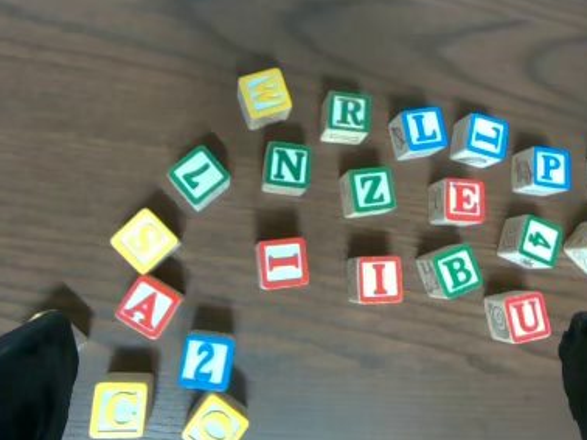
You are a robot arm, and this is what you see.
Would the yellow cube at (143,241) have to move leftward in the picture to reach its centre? no
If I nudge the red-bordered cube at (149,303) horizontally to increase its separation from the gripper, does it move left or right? left
